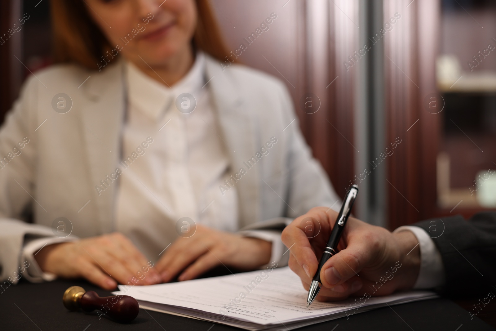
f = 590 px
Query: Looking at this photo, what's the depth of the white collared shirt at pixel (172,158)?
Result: 1065 millimetres
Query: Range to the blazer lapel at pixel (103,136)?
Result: 1015 millimetres
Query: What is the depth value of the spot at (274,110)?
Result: 1162 millimetres
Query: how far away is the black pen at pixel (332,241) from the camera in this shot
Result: 601 millimetres
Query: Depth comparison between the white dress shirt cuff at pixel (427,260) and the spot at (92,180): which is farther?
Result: The spot at (92,180)
